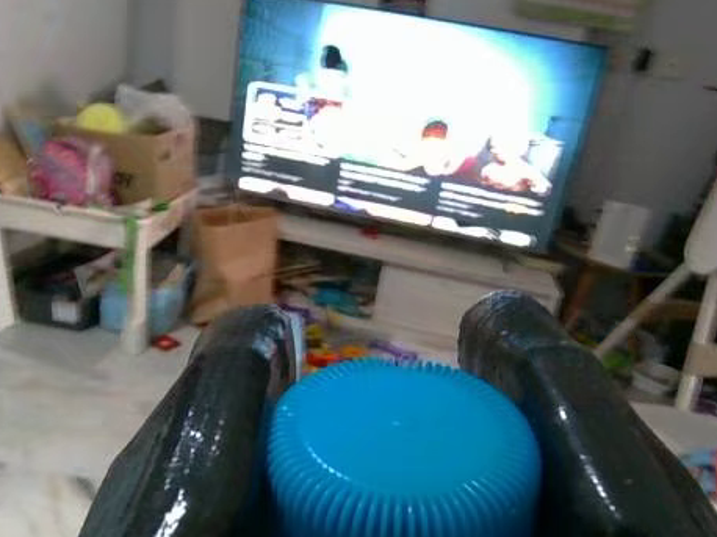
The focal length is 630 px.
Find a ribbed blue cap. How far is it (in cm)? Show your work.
Position in the image: (406, 467)
Opposite edges: (274, 500), (536, 500)
Apparent size = 536 - 274 = 262 px
Real size ≈ 2.7 cm
Distance = focal length * real size / apparent size = 630 * 2.7 / 262 = 6.5 cm
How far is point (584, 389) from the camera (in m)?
0.071
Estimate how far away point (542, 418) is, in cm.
7.1
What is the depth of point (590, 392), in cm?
7.0
